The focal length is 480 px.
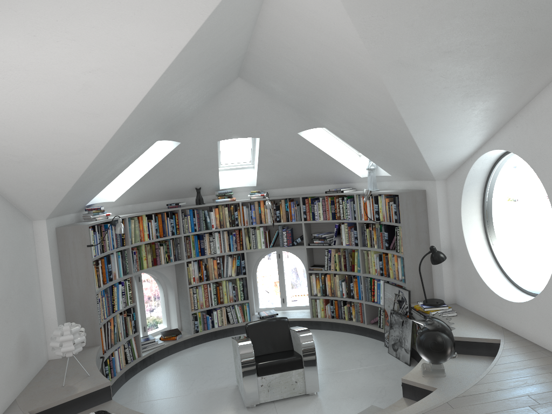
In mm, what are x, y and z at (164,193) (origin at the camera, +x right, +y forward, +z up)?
(-1634, 6979, -16)

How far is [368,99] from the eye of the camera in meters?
3.98

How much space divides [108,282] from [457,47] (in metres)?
4.68

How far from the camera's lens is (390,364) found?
19.0 feet

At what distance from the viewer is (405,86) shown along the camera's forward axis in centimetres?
354

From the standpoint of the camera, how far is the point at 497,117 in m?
4.25

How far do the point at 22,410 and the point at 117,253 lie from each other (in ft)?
7.96

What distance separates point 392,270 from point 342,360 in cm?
133

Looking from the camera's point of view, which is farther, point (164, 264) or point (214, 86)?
point (164, 264)

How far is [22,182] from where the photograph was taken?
4104 mm

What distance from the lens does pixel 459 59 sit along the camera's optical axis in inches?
130

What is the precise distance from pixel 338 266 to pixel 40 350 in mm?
4002

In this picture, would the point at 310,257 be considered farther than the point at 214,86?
Yes

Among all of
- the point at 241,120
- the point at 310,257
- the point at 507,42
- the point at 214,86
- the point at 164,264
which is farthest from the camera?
the point at 310,257

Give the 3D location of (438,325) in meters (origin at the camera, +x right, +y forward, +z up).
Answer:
(1.43, 4.20, -1.16)

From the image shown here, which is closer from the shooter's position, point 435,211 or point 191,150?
point 435,211

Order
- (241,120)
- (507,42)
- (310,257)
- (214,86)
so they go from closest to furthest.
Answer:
1. (507,42)
2. (214,86)
3. (241,120)
4. (310,257)

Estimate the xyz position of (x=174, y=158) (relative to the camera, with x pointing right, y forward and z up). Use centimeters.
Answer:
(-134, 628, 45)

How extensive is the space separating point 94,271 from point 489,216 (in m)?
17.5

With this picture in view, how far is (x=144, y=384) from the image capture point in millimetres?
5865

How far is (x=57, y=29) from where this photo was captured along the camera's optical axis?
251cm

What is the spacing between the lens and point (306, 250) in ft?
23.8

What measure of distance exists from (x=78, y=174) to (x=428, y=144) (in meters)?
3.21
